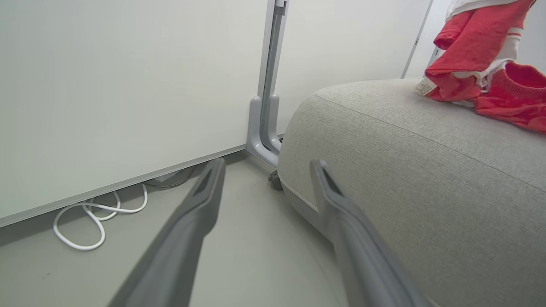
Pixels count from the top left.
I need to know if the spot at <257, 204> is closer than 30 cm to the camera. Return a boolean.
False
How far back from the lens is the spot at <507, 266>? No need to be exact.
About 24 cm
the depth at the spot at <31, 52>? No need to be exact.
About 32 cm
Which is further off, the spot at <252, 306> or the spot at <398, 208>?
The spot at <252, 306>
Quick check: how far is the spot at <245, 294> from the spot at <97, 299>? No need to be exact.
About 26 cm
Report the point-to-point distance between the spot at <252, 306> and the spot at <398, 208>. No need to be exact.
About 31 cm
is the spot at <97, 299> closer than 73 cm to the camera
Return a boolean.
True
How long would a straight line from the spot at <257, 204> to the spot at <31, 52> be? No need to be exact.
About 54 cm
